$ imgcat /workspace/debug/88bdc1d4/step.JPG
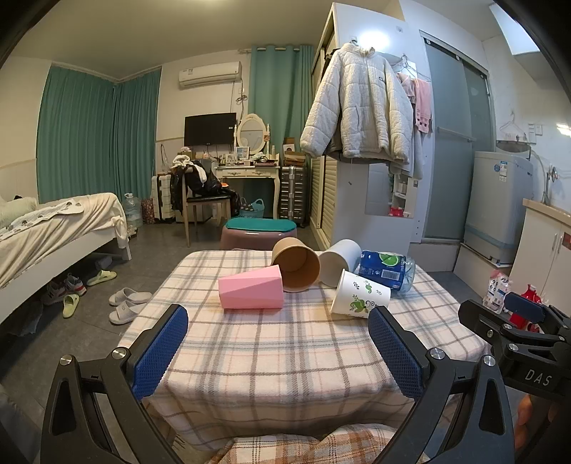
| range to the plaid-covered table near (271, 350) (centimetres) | 26 |
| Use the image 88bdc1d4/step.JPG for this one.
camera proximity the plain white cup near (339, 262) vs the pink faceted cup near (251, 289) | pink faceted cup |
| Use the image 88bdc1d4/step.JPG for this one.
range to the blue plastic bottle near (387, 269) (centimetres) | 36 |
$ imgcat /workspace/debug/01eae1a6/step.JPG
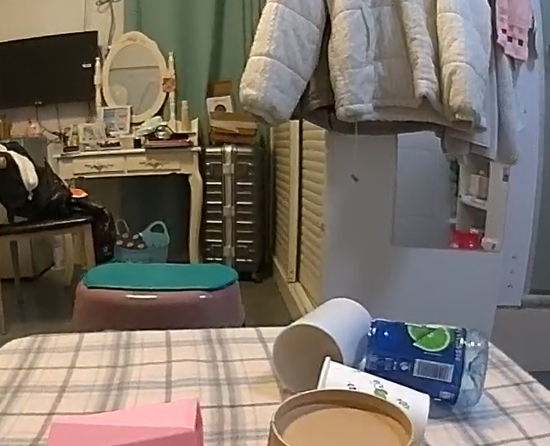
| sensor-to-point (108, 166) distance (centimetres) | 244 |
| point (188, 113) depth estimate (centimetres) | 280 |
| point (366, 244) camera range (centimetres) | 145 |
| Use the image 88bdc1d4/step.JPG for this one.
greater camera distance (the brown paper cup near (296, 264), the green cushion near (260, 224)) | green cushion |
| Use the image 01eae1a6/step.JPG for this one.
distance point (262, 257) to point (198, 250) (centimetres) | 35 |
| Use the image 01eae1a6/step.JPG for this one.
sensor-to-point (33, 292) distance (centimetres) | 234 |
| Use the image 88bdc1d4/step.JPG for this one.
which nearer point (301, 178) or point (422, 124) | point (422, 124) |
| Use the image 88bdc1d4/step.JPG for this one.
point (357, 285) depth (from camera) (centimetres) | 30 |
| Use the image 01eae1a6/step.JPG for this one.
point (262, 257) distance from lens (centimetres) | 268 |
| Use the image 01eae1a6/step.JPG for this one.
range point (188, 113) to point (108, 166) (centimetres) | 61 |
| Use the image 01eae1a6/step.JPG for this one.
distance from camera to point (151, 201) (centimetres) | 269 |
